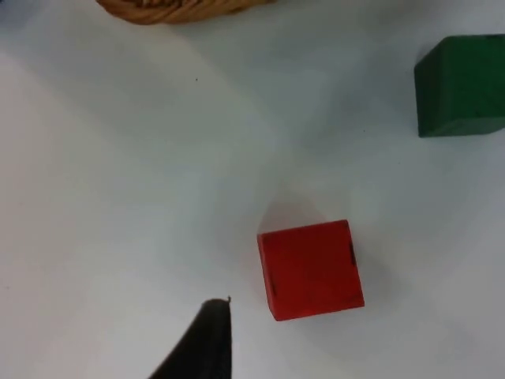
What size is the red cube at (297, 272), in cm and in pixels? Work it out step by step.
Physical size ≈ 5.1 cm
Edges: (264, 278), (355, 262)
Size in the image = √((355 - 264)² + (278 - 262)²) = 92 px
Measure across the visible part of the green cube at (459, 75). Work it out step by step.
Physical size ≈ 6.3 cm
Edges: (458, 37), (462, 135)
Size in the image = √((462 - 458)² + (135 - 37)²) = 98 px
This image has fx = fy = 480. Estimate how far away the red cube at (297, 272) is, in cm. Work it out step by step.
Distance from the camera = focal length · physical size / size in the image = 480 · 5.1 / 92 = 26.6 cm
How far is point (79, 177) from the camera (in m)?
0.31
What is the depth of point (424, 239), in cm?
31.3
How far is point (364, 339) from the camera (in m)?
0.30
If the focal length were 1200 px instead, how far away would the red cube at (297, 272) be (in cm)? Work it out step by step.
Distance from the camera = focal length · physical size / size in the image = 1200 · 5.1 / 92 = 66.5 cm
